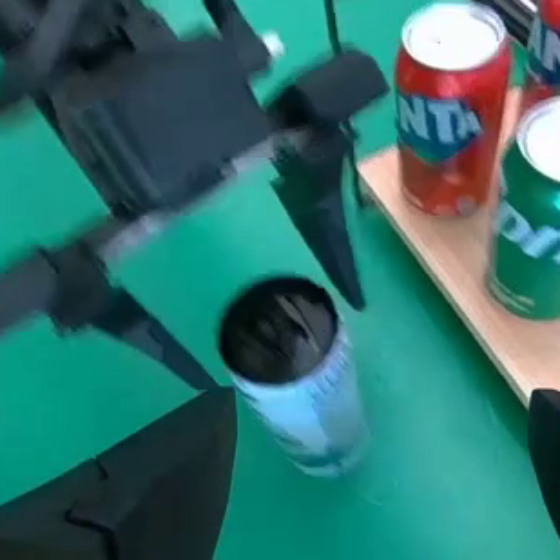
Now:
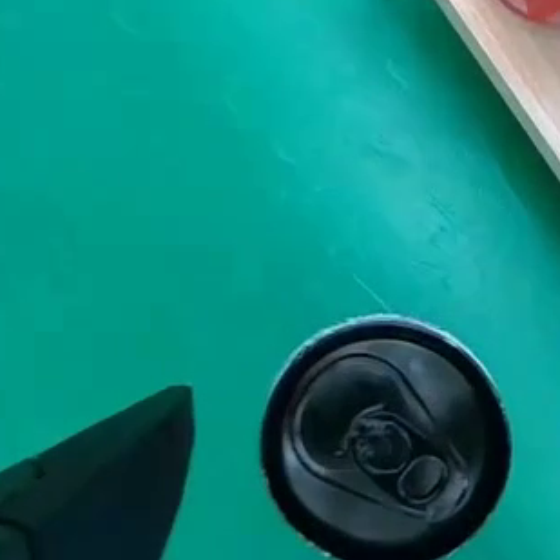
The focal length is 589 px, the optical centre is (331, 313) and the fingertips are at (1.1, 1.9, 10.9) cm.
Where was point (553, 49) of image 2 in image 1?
[444, 231]
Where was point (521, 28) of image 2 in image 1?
[425, 219]
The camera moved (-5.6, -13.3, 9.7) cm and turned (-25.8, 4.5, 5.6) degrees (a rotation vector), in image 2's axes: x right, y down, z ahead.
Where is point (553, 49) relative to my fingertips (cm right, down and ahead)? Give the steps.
Match in image 1: (444, 231)
Lens distortion: small
With the camera's turn undone = (444, 231) rotated by (25.8, -4.5, -5.6) degrees = (388, -88)
Parallax in x = 388 - 553 = -165 px
Pixels from centre = 388 - 331 = 57 px
Depth = (focal length * move right - pixels from centre * move ahead) / parallax = (589 * (-5.6) - 57 * 9.7) / (-165) = (-3298.4 - 552.9) / (-165) = -3851.3 / (-165) = 23.3 cm
Right of the camera = (x - centre x) * depth / focal length = (553 - 331) * 23.3 / 589 = 8.8 cm
Down from the camera = (y - centre y) * depth / focal length = (49 - 313) * 23.3 / 589 = -10.4 cm
From the fingertips = (right, down, depth) - fingertips = (8.8, -10.4, 23.3) - (1.1, 1.9, 10.9) = (7.7, -12.3, 12.4) cm
Between the fingers? no
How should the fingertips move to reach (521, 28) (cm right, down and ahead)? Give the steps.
Match in image 1: (425, 219)
Lens distortion: small
With the camera's turn undone = (425, 219) rotated by (25.8, -4.5, -5.6) degrees = (365, -103)
Parallax in x = 365 - 521 = -156 px
Pixels from centre = 365 - 331 = 34 px
Depth = (focal length * move right - pixels from centre * move ahead) / parallax = (589 * (-5.6) - 34 * 9.7) / (-156) = (-3298.4 - 329.8) / (-156) = -3628.2 / (-156) = 23.3 cm
Right of the camera ≈ 7.6 cm
Down from the camera ≈ -11.4 cm
From the fingertips = (right, down, depth) - fingertips = (7.6, -11.4, 23.3) - (1.1, 1.9, 10.9) = (6.5, -13.3, 12.4) cm
Between the fingers? no
